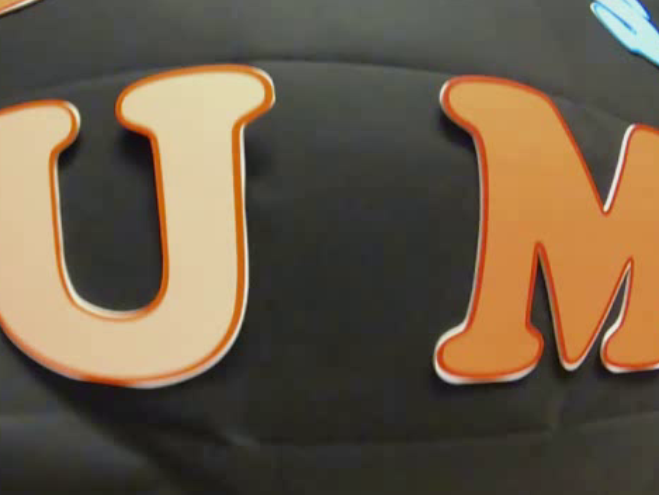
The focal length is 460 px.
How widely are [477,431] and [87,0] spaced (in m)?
0.675

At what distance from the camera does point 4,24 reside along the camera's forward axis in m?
0.379

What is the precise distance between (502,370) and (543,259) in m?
0.128

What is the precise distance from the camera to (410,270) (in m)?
0.402

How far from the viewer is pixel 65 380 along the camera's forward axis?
0.379 metres

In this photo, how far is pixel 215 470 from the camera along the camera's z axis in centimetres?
39.9

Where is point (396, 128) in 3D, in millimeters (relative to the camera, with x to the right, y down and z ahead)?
(67, -123, 401)

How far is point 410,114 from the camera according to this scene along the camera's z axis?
403 millimetres

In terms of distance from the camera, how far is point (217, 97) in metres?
0.371

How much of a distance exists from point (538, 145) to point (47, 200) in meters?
0.492

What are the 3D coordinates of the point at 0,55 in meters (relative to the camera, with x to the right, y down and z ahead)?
(-0.338, -0.279, 0.375)

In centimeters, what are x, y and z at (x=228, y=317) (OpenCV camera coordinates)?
(-8.8, 6.9, 38.2)

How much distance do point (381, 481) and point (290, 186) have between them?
0.346 meters

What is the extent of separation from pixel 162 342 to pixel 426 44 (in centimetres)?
42.7

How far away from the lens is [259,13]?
40.2cm

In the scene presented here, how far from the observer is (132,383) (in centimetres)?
37.9

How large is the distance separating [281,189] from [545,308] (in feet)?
0.954

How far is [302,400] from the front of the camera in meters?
0.397
